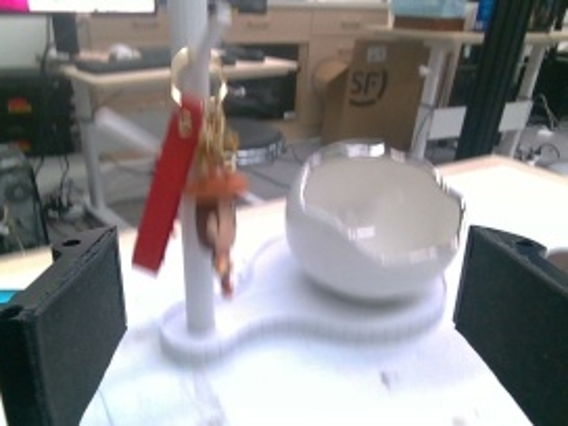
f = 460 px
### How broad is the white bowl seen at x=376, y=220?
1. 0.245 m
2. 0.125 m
2

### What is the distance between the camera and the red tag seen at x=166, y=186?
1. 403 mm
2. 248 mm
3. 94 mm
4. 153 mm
2

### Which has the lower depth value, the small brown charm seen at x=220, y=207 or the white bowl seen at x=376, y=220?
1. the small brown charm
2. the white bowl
1

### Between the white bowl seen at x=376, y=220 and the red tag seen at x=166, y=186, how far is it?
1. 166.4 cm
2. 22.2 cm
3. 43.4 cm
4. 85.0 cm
2

